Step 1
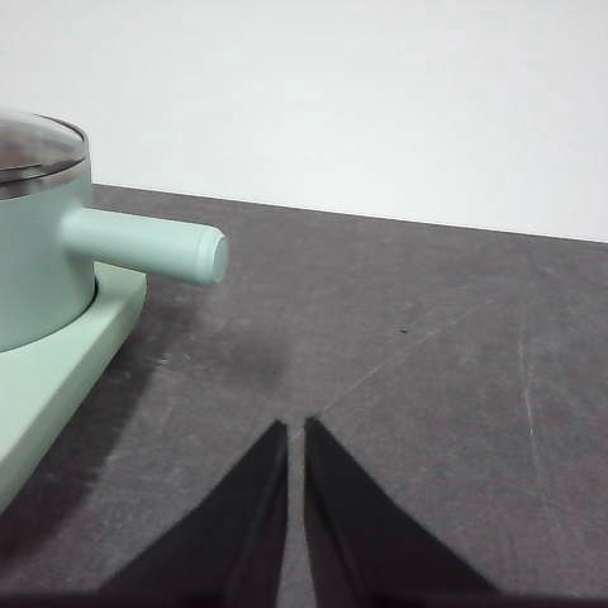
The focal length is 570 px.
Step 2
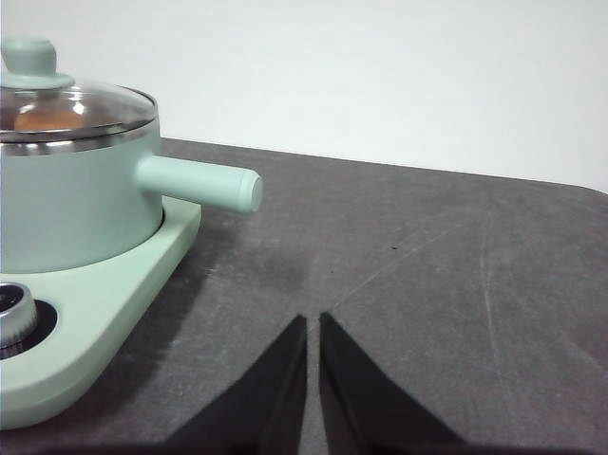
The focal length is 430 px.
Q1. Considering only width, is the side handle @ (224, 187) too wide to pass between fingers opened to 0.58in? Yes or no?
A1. Yes.

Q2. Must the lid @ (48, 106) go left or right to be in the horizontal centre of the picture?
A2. right

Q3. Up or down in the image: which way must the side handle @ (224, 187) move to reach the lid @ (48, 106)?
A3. up

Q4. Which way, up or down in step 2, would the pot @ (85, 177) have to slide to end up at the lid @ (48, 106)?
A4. up

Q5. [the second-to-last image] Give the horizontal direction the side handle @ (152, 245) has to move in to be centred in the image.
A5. right

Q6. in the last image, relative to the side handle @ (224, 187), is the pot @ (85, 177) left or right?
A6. left

